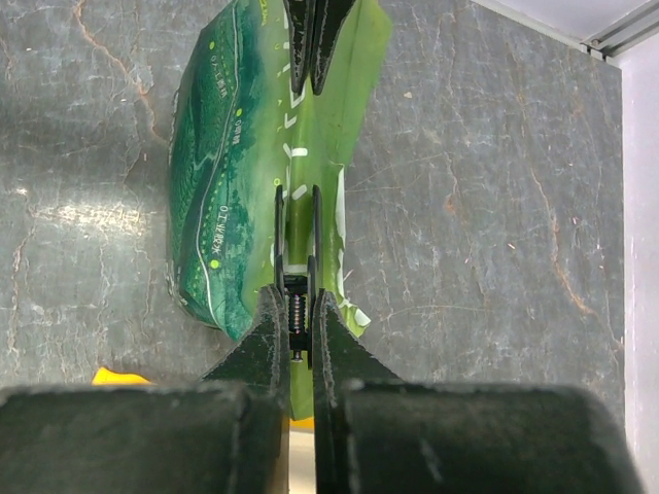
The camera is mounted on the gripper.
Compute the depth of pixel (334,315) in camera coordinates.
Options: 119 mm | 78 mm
119 mm
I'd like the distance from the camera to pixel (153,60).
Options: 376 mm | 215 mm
376 mm
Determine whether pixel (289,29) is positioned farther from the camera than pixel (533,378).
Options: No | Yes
No
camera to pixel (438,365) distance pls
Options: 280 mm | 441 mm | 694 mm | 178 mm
441 mm
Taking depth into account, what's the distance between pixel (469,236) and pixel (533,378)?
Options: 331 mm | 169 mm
169 mm
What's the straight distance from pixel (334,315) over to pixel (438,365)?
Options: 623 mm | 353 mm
353 mm
